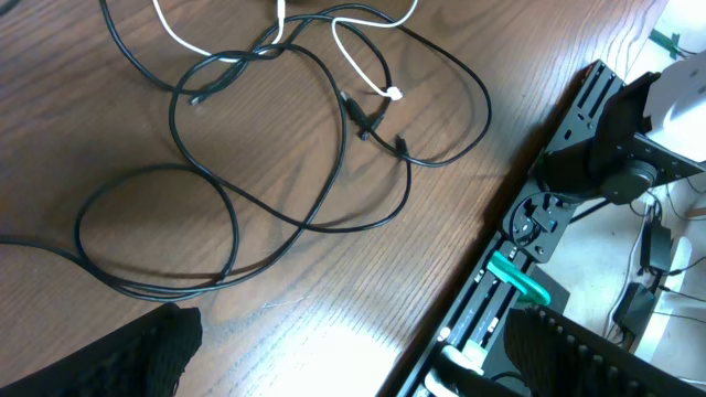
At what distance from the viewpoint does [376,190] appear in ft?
1.237

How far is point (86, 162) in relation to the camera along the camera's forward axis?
12.08 inches

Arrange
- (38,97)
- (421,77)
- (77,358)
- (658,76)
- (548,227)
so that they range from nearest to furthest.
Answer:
(77,358), (658,76), (38,97), (548,227), (421,77)

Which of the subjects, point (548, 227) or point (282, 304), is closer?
point (282, 304)

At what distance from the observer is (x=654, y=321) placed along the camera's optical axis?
4.812 ft

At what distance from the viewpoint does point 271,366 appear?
315mm

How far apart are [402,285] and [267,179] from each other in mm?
171

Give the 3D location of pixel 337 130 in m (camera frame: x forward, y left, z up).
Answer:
(0.378, 0.020, 0.072)

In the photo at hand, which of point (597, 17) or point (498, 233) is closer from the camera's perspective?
point (498, 233)

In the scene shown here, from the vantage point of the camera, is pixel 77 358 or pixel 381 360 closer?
pixel 77 358

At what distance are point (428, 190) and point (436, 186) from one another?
11mm

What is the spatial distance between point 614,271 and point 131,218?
5.992 feet

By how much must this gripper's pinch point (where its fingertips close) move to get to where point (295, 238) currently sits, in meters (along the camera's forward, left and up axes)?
(0.246, 0.057, -0.004)

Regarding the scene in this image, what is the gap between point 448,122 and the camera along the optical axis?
41.9cm

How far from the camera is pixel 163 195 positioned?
319mm

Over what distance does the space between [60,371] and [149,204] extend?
286 mm

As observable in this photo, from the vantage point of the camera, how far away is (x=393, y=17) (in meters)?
0.428

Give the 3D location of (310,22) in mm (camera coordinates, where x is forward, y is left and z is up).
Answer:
(396, 50, 195)

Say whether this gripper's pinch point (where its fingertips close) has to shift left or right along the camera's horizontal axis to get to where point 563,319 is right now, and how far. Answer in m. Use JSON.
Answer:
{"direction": "right", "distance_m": 0.050}

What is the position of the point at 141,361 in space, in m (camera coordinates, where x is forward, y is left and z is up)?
(0.079, 0.048, -0.036)

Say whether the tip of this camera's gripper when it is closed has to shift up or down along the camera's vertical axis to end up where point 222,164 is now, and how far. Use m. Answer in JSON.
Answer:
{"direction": "up", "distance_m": 0.066}

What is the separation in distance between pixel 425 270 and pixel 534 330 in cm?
28.4

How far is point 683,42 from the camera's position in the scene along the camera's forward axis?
1.870 meters

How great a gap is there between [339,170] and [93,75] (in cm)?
24.1

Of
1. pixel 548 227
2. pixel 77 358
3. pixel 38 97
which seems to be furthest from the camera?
pixel 548 227

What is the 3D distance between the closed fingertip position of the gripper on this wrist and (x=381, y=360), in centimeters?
27.7

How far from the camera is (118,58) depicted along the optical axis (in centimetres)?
33.1
